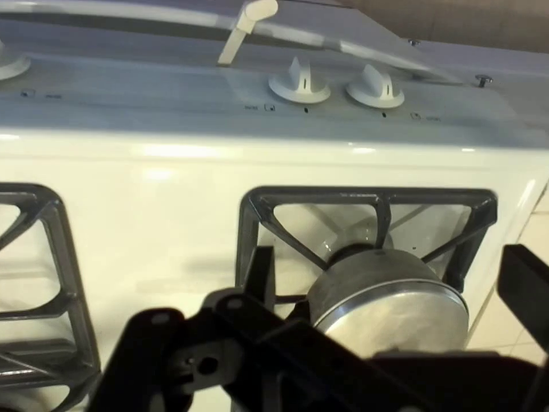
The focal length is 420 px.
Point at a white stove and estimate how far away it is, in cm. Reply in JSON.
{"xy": [148, 132], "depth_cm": 31.8}
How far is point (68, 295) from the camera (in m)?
0.385
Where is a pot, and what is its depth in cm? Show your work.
Pixel: (384, 306)
Opposite edges: (310, 308), (460, 296)
Apparent span = √((460 − 310)² + (308 − 296)²) = 150 px
Actual span ≈ 13.3 cm
Depth = focal length × actual span / apparent span = 420 × 13.3 / 150 = 37.2 cm
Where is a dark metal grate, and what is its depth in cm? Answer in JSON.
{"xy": [21, 365], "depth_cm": 42.6}
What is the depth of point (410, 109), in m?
0.412
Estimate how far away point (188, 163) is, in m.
0.341
